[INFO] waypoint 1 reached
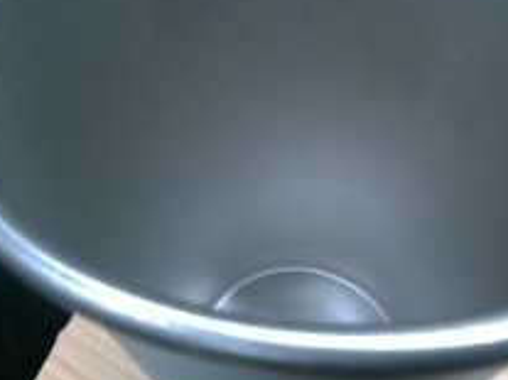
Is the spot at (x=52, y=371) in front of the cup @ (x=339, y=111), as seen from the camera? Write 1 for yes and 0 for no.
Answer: 0
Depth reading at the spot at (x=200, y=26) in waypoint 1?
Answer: 9.3cm
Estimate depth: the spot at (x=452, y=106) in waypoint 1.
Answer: 9.4cm
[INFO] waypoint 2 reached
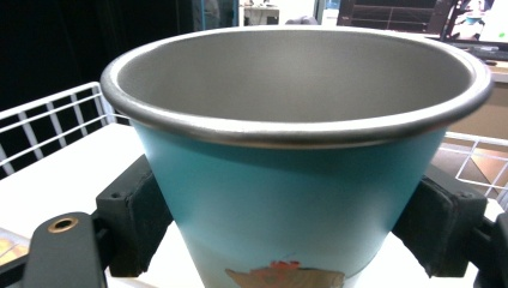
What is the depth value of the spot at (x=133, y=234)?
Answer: 6.9cm
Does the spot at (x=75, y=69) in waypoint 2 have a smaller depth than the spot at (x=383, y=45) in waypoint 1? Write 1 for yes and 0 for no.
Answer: 0
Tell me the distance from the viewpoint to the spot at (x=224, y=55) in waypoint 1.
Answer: 9.8cm
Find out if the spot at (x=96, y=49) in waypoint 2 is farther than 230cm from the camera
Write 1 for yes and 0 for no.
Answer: 0
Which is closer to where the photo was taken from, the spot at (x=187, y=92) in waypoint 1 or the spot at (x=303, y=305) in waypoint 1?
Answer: the spot at (x=187, y=92) in waypoint 1
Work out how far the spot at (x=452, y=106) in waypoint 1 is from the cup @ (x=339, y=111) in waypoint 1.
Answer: 2.3cm
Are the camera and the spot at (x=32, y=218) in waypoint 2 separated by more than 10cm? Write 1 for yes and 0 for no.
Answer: 1
